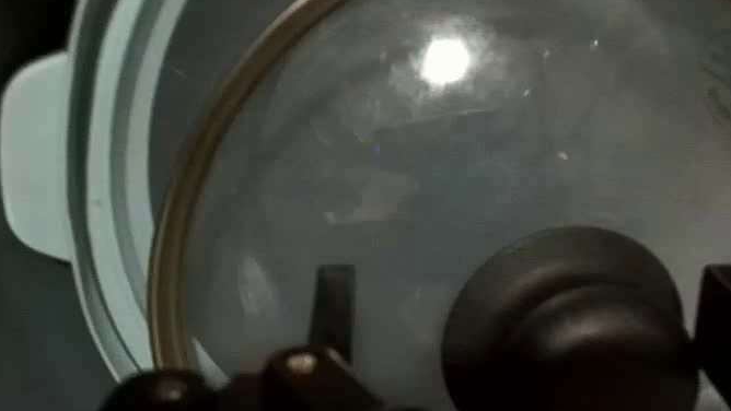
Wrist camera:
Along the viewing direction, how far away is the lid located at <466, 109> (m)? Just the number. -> 0.186
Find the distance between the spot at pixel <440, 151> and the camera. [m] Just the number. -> 0.187
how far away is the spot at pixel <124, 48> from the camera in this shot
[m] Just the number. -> 0.176
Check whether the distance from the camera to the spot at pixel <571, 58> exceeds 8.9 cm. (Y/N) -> Y
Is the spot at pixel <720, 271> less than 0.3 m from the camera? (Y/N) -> Y
